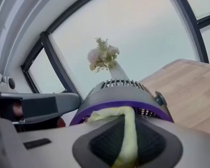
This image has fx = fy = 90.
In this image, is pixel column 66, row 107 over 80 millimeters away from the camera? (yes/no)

yes

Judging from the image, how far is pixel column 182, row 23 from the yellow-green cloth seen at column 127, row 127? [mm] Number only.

1155

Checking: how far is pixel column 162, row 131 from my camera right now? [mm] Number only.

58

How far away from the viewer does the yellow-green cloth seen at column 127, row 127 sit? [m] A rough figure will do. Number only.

0.10

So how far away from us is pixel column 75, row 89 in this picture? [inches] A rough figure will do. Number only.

49

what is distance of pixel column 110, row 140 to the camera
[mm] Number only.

78

